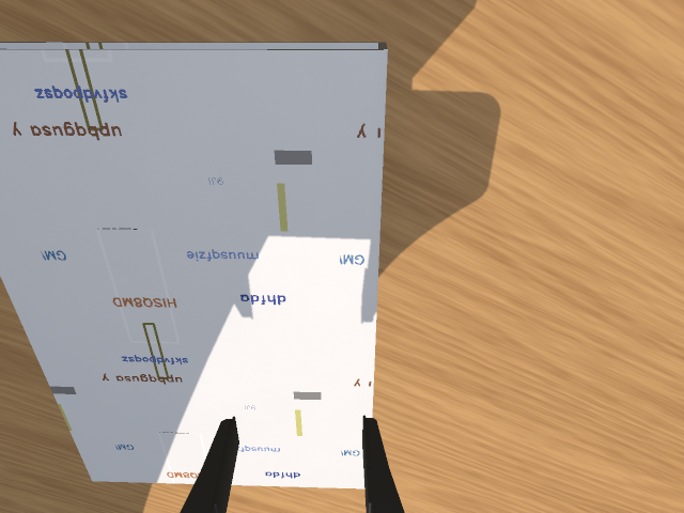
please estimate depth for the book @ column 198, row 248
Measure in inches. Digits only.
5.9
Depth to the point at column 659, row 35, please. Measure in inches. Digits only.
4.9
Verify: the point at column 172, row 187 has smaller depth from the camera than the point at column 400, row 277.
Yes.
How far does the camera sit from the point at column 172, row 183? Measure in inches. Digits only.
5.4
